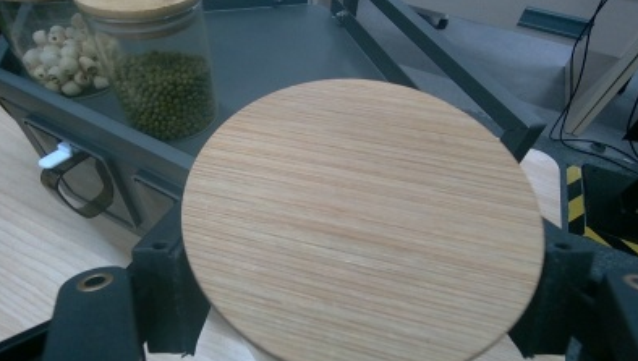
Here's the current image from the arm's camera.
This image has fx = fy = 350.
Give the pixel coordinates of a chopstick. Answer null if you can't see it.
null
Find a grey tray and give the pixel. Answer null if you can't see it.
(293, 54)
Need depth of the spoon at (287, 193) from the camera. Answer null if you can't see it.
null
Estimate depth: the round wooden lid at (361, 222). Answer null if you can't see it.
69 mm
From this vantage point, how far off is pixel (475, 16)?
1407 mm
